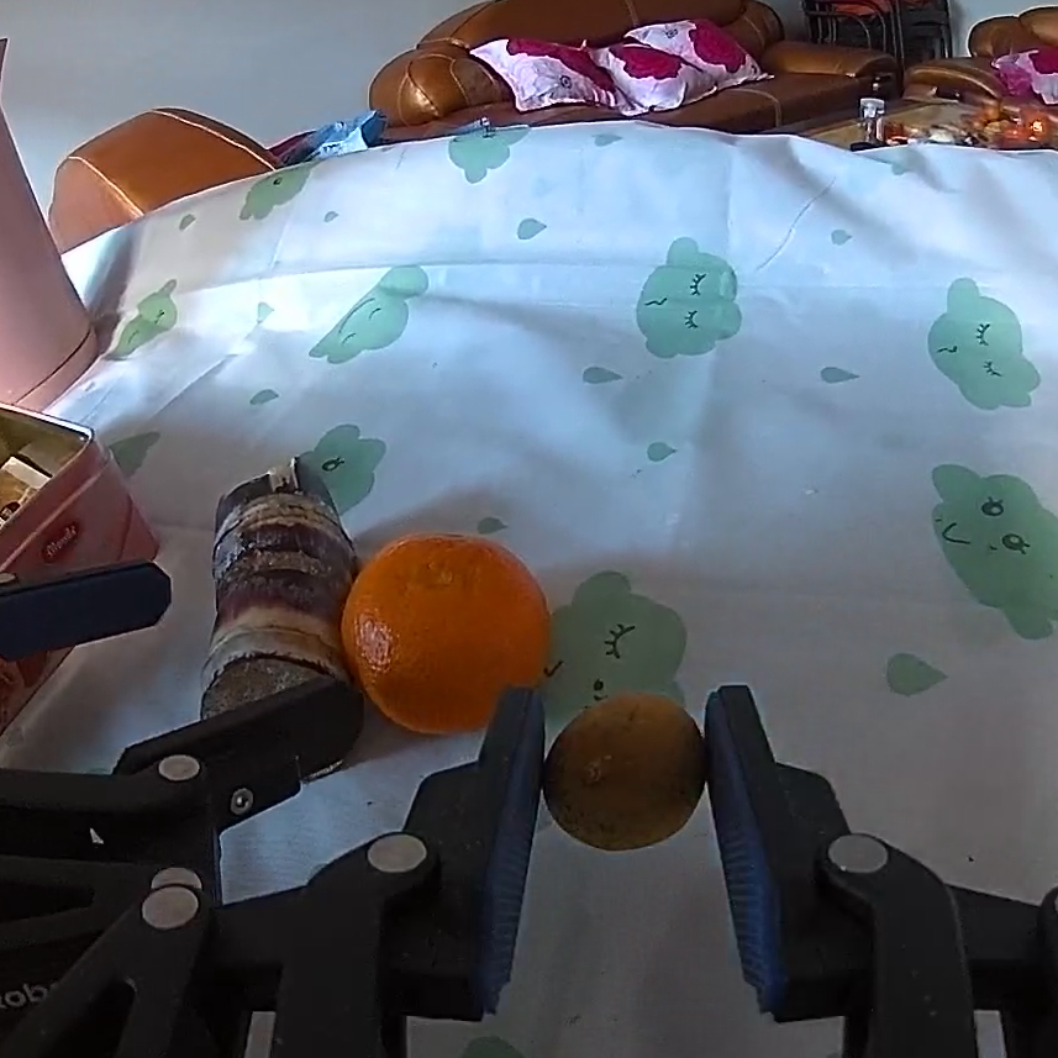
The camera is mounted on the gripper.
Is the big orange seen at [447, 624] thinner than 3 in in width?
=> Yep.
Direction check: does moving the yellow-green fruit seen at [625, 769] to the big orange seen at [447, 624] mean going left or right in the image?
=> left
